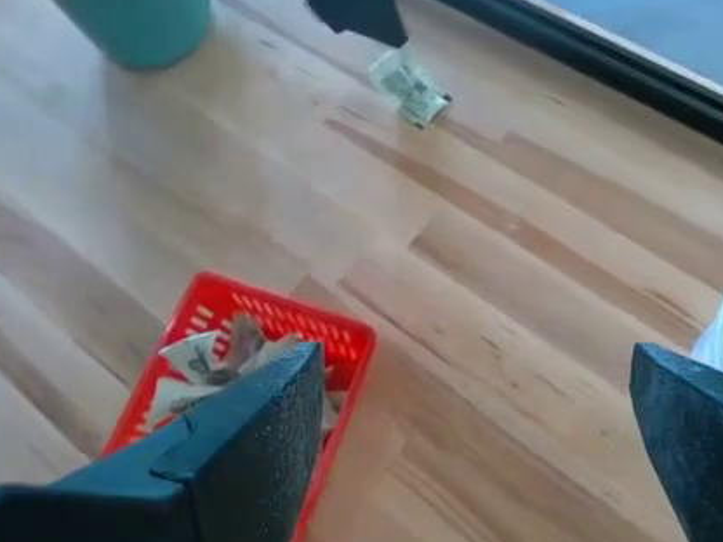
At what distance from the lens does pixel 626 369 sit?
32.5 cm

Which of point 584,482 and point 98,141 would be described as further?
point 98,141

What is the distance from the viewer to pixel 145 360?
1.273 feet

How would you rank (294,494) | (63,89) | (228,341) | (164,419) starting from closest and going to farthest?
1. (294,494)
2. (164,419)
3. (228,341)
4. (63,89)

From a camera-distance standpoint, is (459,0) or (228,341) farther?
(459,0)

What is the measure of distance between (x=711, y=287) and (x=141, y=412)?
34.3cm

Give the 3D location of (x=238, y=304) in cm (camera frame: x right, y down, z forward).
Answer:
(-7.2, 2.0, 35.0)

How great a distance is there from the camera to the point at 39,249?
435 millimetres

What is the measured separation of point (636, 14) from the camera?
56.80 inches

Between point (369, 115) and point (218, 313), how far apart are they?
0.593 feet

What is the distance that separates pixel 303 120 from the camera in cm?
43.1

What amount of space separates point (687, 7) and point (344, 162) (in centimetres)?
149.9

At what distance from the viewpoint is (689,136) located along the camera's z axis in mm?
367

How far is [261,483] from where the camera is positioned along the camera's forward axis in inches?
3.12

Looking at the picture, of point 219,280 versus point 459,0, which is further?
point 459,0

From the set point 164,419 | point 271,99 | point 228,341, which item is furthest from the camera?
point 271,99

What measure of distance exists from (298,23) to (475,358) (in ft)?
1.005

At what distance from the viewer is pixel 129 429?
12.55 inches

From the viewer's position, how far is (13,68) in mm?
503

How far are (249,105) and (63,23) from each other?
0.198 metres

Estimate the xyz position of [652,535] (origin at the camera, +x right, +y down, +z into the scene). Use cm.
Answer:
(15.9, 14.6, 29.2)

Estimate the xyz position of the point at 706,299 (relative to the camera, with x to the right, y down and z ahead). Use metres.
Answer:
(0.215, 0.018, 0.328)

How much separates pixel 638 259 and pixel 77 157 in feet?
1.365
